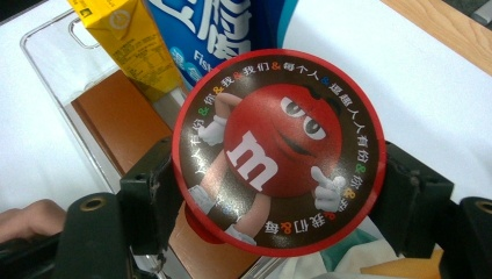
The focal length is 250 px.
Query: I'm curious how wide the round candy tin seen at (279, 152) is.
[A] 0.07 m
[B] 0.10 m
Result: [A]
